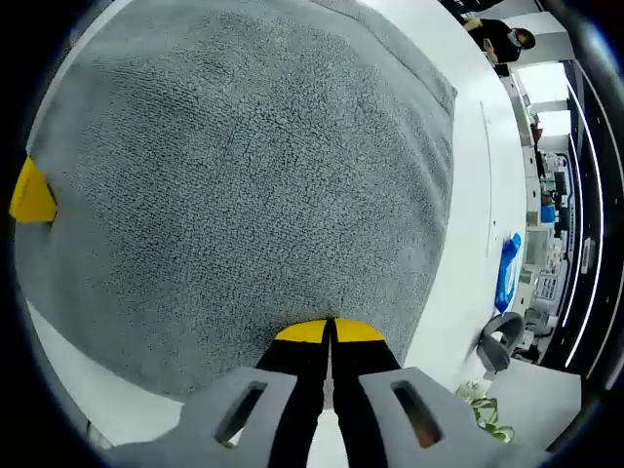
The camera is separated from the surface at (335, 66) by 10.8 cm.
The direct distance between the surface at (327, 231) and the surface at (447, 224) works out to 13.0 cm.
The depth of the surface at (298, 223) is 10.5 cm.
The distance separating the surface at (335, 66) and the surface at (382, 309) is roughly 17.4 cm.
Comparing the surface at (382, 309) with the surface at (447, 224), the nearer to the camera is the surface at (382, 309).
The surface at (253, 114) has a depth from the camera of 8.9 cm.
